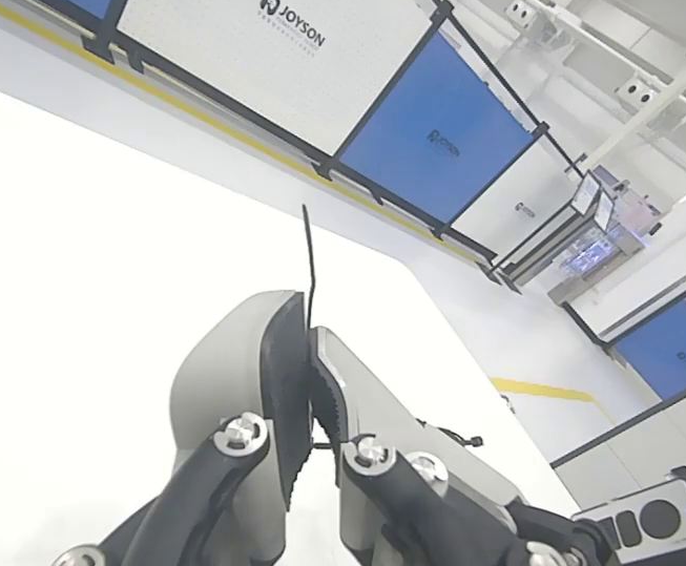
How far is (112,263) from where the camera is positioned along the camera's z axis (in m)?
0.325

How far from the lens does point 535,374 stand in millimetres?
2817

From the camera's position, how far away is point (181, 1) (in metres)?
1.981

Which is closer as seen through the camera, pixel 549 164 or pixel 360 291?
pixel 360 291

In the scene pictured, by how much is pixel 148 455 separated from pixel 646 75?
5505mm

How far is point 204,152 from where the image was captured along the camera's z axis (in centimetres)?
200.3

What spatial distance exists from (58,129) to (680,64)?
18.208 ft

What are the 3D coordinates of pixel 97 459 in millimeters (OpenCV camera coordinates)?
(-124, 89, 220)

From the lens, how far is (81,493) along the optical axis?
0.669 ft

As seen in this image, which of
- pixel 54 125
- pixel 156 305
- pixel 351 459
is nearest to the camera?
pixel 351 459

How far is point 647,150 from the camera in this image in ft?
14.864

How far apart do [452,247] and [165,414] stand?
346.9 centimetres

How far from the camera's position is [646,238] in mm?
3974

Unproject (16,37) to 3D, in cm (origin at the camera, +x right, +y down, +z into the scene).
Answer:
(-114.6, -85.3, 164.8)

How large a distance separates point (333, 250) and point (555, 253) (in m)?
3.641

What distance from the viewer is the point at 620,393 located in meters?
3.571

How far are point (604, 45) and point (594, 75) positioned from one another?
244 mm

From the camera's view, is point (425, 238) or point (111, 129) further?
point (425, 238)

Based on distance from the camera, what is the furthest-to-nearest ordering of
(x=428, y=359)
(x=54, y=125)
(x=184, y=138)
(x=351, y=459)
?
1. (x=184, y=138)
2. (x=428, y=359)
3. (x=54, y=125)
4. (x=351, y=459)

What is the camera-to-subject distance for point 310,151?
2648 mm

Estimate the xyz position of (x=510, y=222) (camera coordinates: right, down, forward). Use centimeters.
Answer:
(124.9, -44.1, 371.5)

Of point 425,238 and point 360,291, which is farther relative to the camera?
point 425,238

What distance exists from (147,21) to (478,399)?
6.863 feet
